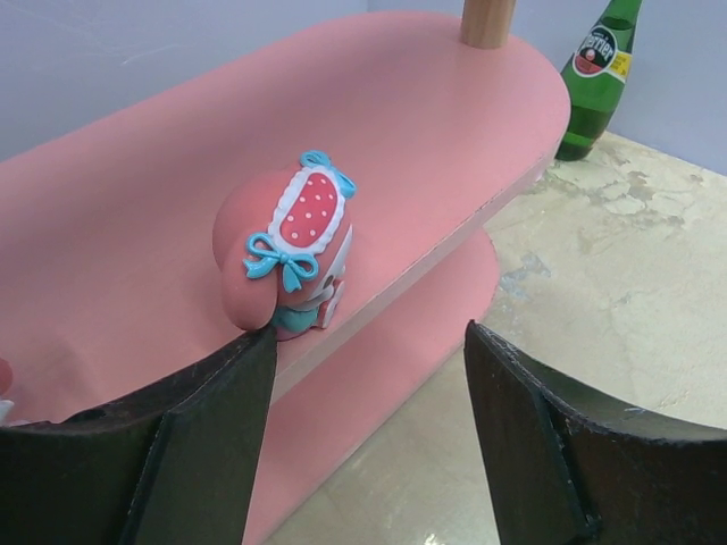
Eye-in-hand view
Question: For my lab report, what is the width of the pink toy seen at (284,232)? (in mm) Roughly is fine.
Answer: Side to side, the width of the pink toy seen at (284,232) is about 40 millimeters.

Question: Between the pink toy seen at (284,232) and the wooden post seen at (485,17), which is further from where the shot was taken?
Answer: When the wooden post seen at (485,17) and the pink toy seen at (284,232) are compared by camera distance, the farther is the wooden post.

